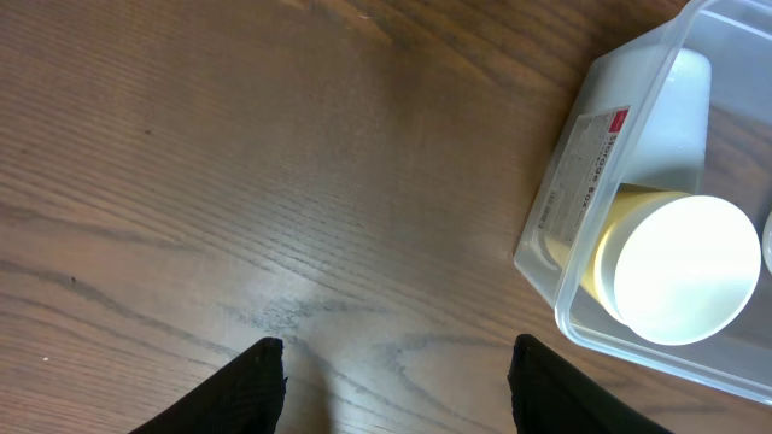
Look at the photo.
how do i move the hand so it points straight at the container at <719, 29>, left/right and up/down
Reply in plain English.
=> Slide 171 millimeters to the right and 71 millimeters up.
How far must the end effector move forward until its tips are level with the container at <719, 29>? Reply in plain English.
=> Approximately 152 millimeters.
